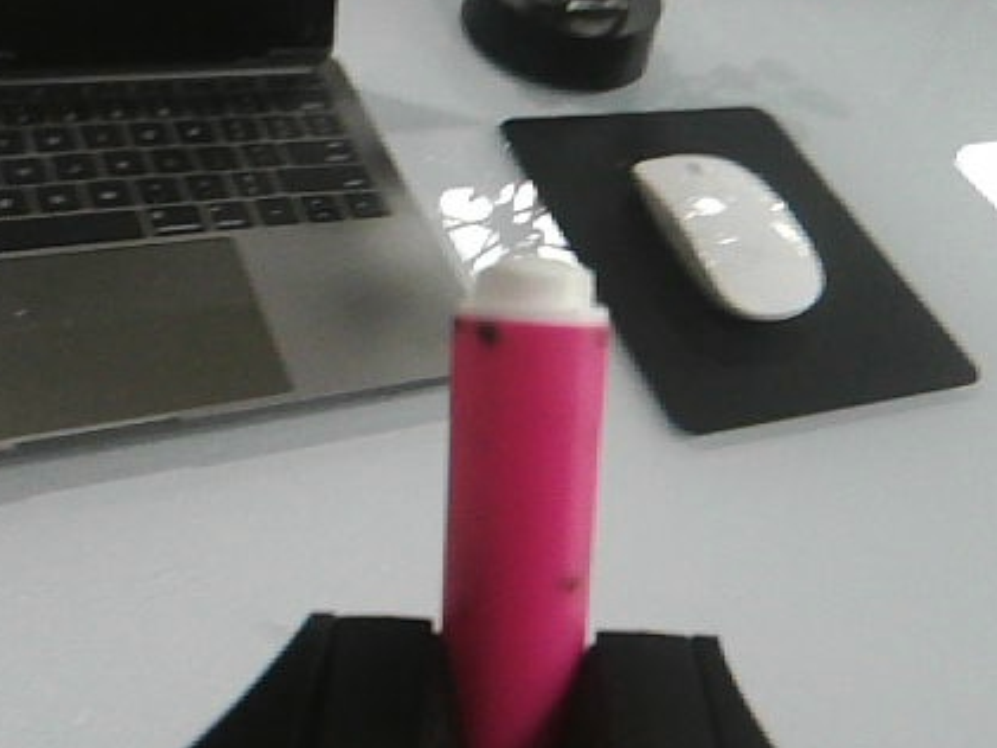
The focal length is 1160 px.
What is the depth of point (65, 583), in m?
0.358
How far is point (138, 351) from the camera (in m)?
0.414
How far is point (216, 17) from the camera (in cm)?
52.9
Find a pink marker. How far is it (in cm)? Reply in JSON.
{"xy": [531, 327], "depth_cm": 9.6}
